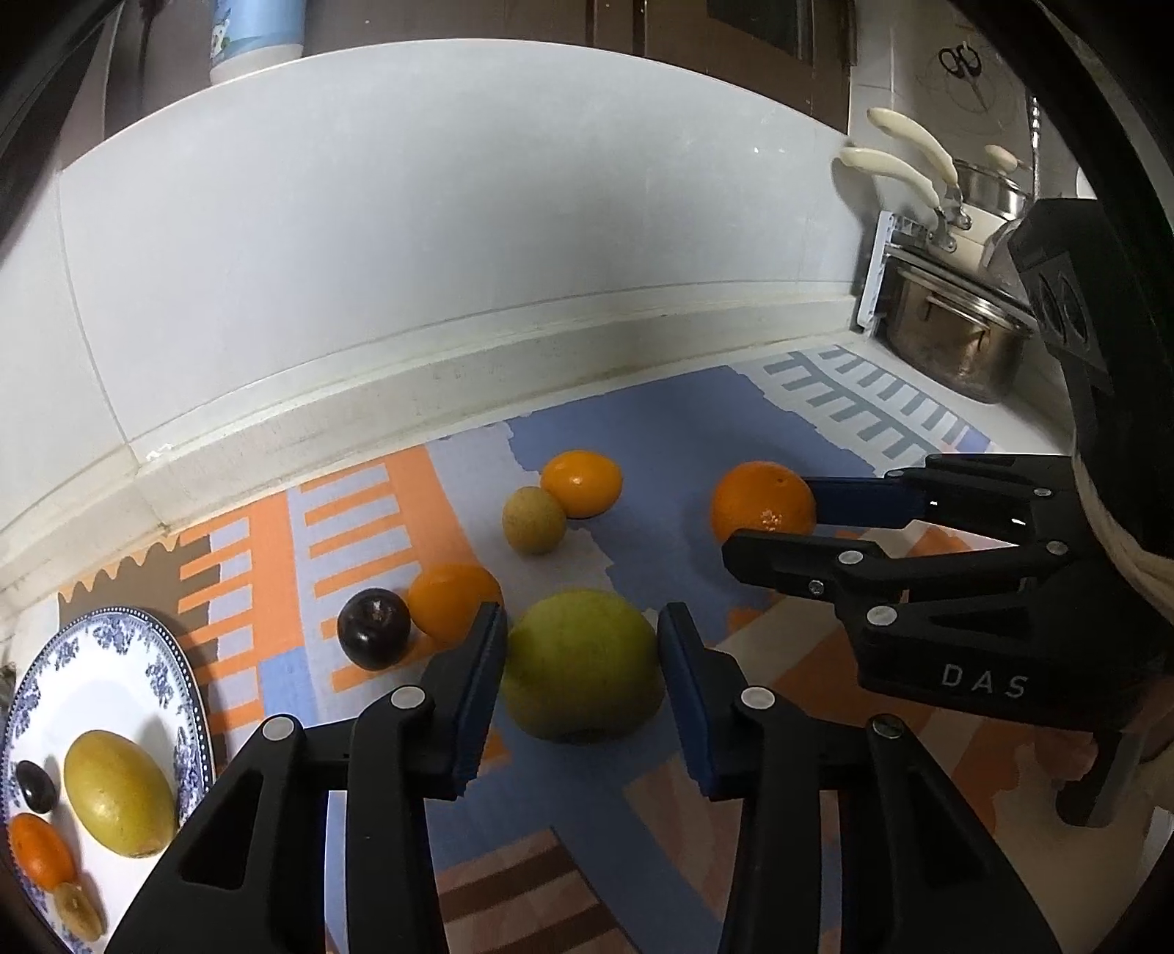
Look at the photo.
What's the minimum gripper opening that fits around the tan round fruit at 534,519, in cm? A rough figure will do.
3 centimeters or so.

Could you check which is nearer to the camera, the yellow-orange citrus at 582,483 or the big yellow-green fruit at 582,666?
Going with the big yellow-green fruit.

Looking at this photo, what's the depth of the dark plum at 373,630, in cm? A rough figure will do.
Roughly 14 centimeters from the viewpoint.

